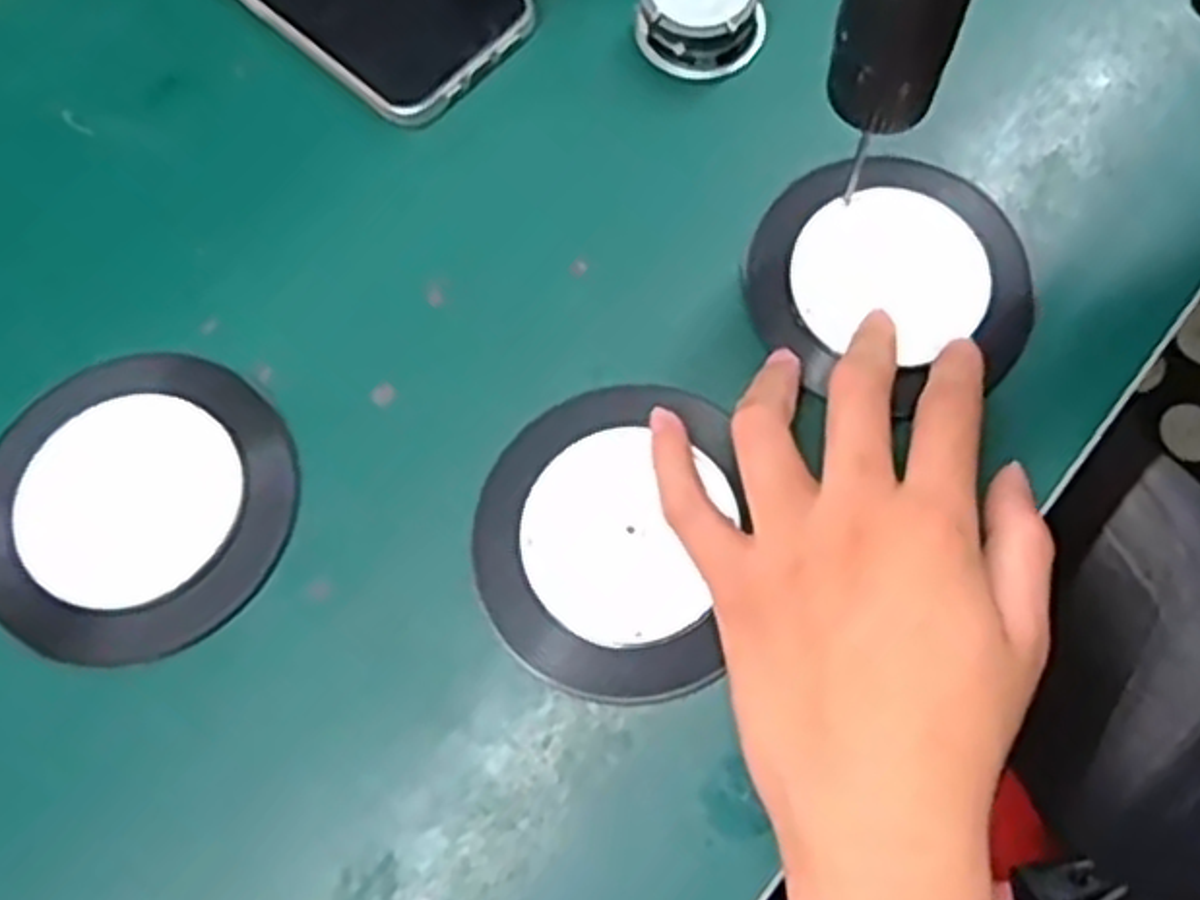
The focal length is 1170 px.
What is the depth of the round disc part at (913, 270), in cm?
41.7
